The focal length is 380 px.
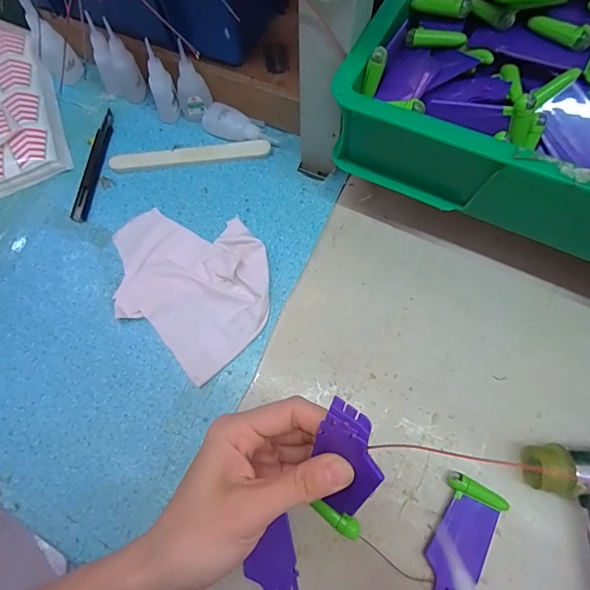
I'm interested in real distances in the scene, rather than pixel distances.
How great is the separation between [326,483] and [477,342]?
210 millimetres

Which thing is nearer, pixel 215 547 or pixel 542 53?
pixel 215 547

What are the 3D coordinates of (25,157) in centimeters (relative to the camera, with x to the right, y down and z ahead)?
(-29.0, -14.8, 39.8)

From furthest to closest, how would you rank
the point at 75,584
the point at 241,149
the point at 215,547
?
the point at 241,149 > the point at 75,584 > the point at 215,547

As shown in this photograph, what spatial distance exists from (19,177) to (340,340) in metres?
0.381

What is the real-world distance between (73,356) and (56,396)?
0.119 ft

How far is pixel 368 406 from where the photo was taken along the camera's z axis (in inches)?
12.95

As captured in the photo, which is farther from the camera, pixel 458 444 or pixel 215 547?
pixel 458 444

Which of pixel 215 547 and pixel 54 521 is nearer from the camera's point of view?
pixel 215 547

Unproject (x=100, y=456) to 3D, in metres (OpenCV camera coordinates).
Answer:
(-0.164, 0.136, 0.319)

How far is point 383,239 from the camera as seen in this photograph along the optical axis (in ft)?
1.242

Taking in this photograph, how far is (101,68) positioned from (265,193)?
242mm

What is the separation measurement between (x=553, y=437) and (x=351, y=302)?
190 mm

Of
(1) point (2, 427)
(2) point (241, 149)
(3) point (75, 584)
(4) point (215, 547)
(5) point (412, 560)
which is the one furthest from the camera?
(2) point (241, 149)

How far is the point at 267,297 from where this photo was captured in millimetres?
352

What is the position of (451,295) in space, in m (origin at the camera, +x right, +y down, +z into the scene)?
(0.142, 0.000, 0.356)

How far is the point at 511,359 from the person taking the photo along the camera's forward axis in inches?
13.32

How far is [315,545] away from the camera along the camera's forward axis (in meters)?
0.298

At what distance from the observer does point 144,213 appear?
395mm

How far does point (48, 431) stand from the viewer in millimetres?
327

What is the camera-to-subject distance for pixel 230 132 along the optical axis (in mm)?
413

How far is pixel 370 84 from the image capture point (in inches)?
10.98

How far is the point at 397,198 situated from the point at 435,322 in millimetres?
130
